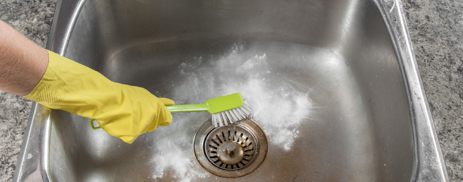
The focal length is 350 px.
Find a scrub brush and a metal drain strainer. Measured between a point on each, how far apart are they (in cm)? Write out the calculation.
Scrub brush: pixel (216, 108), depth ~ 57.4 cm
Metal drain strainer: pixel (230, 148), depth ~ 55.8 cm
Gap across the image ~ 6.8 cm
Depth gap = 57.4 - 55.8 = 1.6 cm
Straight-line distance = sqrt(gap across the image**2 + depth gap**2) = sqrt(6.8**2 + 1.6**2) = 7.0 cm
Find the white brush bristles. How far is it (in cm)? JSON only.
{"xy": [231, 115], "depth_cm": 59.0}
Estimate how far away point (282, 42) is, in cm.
64.7
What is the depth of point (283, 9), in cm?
60.5
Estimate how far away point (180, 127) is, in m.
0.589
